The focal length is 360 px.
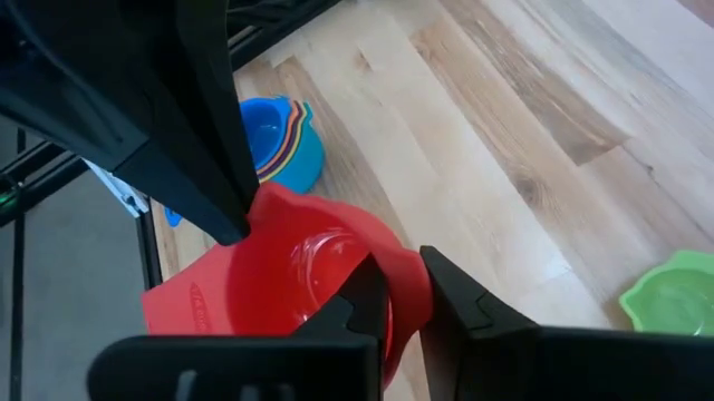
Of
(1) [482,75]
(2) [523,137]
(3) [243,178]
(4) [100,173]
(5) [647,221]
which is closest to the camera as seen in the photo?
(3) [243,178]

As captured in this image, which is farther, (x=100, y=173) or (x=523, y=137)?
(x=100, y=173)

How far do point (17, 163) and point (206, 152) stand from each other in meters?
0.55

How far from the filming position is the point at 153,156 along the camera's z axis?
92mm

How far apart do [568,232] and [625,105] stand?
0.10 meters

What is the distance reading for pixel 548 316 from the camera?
23.0 cm

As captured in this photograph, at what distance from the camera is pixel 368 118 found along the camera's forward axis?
1.079 ft

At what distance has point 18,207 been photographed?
1.502 ft

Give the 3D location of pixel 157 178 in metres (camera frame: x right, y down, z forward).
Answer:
(-0.056, -0.007, 0.097)

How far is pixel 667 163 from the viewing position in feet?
0.78

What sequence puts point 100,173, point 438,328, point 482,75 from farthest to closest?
1. point 100,173
2. point 482,75
3. point 438,328

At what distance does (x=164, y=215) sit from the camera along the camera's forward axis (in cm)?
37.5

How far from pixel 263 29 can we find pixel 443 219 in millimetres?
290

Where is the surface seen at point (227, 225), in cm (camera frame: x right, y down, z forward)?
(-4.0, 0.7, 10.7)

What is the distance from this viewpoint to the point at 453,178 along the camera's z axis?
0.28m

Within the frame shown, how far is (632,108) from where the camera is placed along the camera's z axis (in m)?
0.26

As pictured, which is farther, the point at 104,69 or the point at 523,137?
the point at 523,137

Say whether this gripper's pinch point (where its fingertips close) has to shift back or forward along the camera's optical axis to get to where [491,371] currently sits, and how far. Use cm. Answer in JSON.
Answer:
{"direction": "back", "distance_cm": 5.5}

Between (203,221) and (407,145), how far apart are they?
0.22 metres

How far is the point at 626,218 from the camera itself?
0.767 feet

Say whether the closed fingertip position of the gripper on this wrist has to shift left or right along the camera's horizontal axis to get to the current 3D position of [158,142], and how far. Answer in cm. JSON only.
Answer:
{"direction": "left", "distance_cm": 6.1}

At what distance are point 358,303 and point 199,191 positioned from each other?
0.185 ft

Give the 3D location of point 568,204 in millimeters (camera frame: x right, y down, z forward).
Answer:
(141, 1, 249)

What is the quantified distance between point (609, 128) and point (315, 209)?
248 millimetres

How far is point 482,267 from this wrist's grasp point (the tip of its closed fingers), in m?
0.16

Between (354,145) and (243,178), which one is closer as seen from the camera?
(243,178)

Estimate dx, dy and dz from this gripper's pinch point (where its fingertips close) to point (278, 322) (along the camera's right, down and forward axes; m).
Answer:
(-0.037, 0.019, 0.004)
